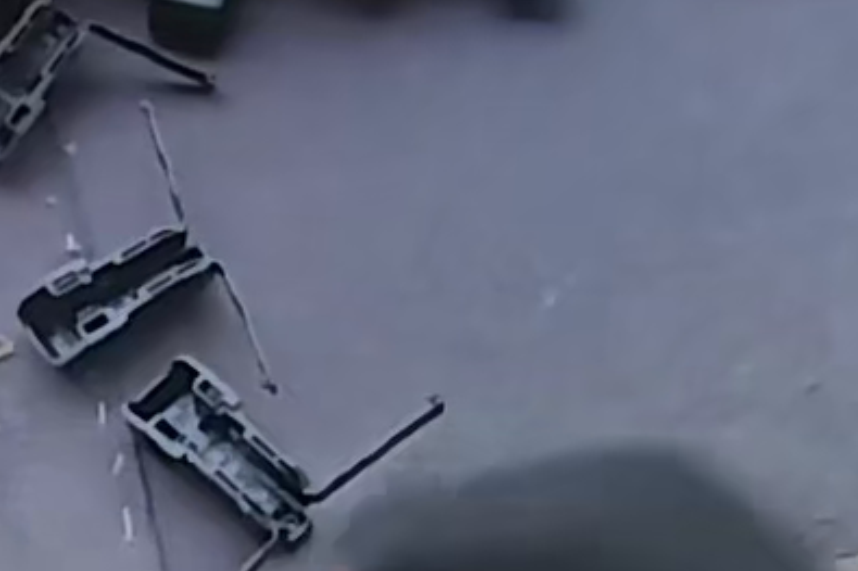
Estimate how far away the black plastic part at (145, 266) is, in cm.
32.5
